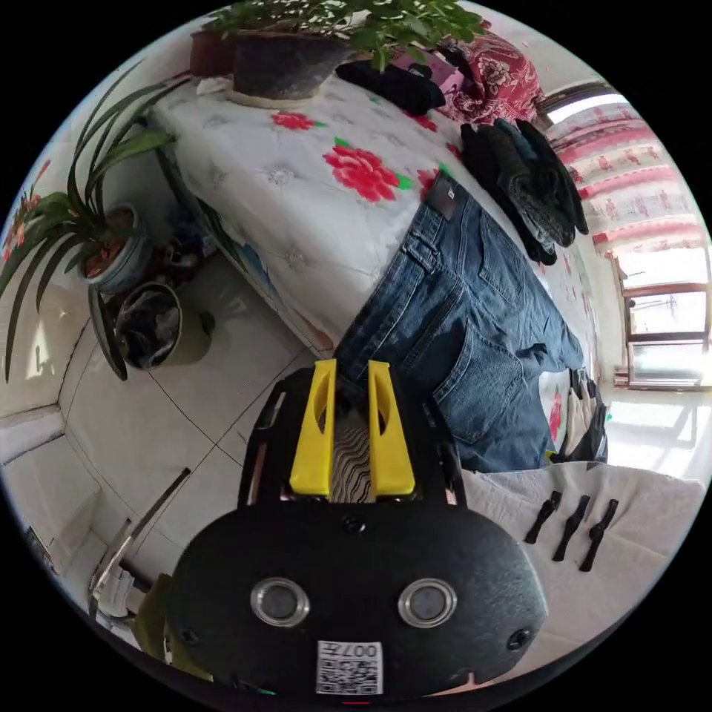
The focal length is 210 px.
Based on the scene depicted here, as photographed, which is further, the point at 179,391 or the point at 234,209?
the point at 179,391

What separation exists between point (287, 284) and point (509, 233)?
608 millimetres

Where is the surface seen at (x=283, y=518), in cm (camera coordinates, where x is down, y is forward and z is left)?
(4.4, 4.6, 2.1)

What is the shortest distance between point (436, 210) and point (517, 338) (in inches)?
12.82

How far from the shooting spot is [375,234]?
0.246 m

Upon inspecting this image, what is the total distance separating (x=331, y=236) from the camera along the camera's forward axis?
22.3 centimetres

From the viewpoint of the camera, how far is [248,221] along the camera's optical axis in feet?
0.755

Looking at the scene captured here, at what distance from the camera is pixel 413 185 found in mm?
284

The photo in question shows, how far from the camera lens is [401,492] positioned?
60 millimetres

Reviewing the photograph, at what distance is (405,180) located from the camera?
27.8cm

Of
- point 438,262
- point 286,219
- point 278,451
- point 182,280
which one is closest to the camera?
point 278,451

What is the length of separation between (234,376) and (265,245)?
0.815 metres

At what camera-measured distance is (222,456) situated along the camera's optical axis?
84.4 centimetres

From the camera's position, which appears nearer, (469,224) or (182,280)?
(469,224)

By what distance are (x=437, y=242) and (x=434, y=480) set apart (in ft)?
1.104

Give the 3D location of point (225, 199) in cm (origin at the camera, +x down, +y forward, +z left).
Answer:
(-24.5, 21.6, 20.0)

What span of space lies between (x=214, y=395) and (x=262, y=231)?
888 millimetres

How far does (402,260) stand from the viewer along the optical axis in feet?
0.847

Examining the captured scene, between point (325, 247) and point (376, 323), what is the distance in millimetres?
113

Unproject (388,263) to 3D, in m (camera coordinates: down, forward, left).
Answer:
(-0.129, 0.253, -0.040)

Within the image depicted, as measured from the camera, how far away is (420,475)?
0.064 m

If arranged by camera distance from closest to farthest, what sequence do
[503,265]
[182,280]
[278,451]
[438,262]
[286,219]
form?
[278,451]
[286,219]
[438,262]
[503,265]
[182,280]
